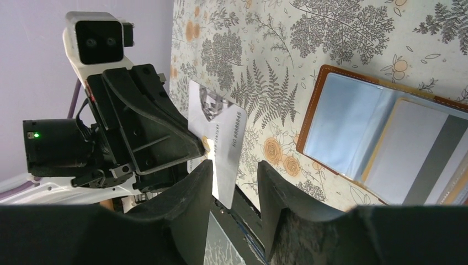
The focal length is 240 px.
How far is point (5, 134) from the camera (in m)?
0.582
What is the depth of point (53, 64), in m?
0.565
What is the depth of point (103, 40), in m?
0.225
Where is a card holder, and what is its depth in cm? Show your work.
Location: (355, 99)
Endpoints: (364, 186), (397, 84)
Apparent span = sqrt((397 - 364)^2 + (186 - 84)^2) = 107 px
True span ≈ 9.8 cm
Distance from the camera = focal length * true span / apparent span = 240 * 9.8 / 107 = 22.0 cm
